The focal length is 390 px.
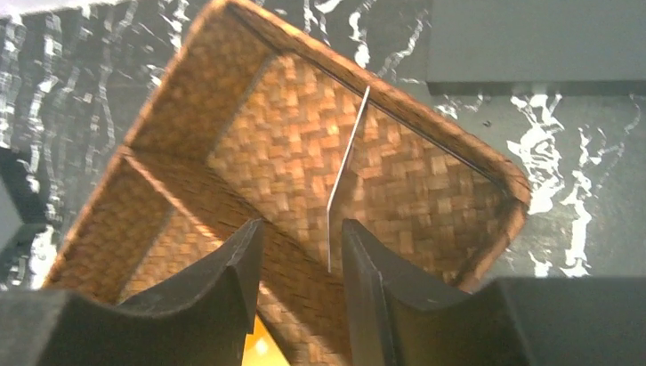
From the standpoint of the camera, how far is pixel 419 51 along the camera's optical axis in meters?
0.243

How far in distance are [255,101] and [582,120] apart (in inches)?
7.95

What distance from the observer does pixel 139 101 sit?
0.321 m

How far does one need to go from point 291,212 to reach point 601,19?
0.200 m

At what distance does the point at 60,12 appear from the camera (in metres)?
0.366

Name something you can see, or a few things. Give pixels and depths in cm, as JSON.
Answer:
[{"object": "tan-golden credit card", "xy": [264, 362], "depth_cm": 24.8}, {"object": "wicker basket", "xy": [195, 111], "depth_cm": 24.8}]

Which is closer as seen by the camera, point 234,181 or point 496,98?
point 496,98

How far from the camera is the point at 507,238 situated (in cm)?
14.8

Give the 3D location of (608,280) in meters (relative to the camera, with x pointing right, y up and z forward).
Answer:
(0.026, -0.009, 0.036)

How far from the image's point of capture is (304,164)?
0.862 ft

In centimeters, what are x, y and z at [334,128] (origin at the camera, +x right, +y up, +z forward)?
(0.7, 3.6, 25.7)

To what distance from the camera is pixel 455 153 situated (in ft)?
0.750

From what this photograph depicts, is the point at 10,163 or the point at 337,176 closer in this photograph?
the point at 337,176

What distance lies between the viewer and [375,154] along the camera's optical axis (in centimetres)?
24.7

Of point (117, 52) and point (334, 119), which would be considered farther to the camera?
point (117, 52)

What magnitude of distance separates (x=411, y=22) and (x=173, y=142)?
172 millimetres

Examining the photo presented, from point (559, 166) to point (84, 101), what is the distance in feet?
1.242

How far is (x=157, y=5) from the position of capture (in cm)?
32.2
